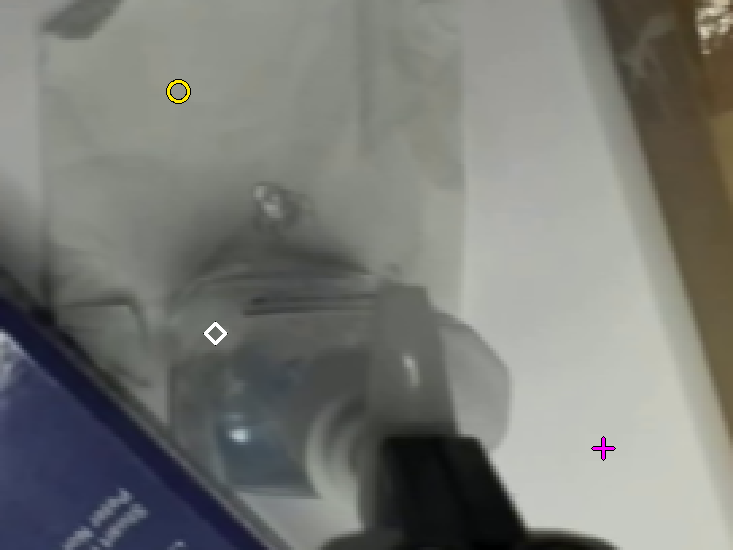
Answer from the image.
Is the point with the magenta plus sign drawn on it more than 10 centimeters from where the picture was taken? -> Yes
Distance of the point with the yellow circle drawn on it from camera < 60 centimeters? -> Yes
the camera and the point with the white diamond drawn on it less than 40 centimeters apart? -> Yes
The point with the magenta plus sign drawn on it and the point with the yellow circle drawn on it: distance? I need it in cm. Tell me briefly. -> Estimated: 16.7 centimeters.
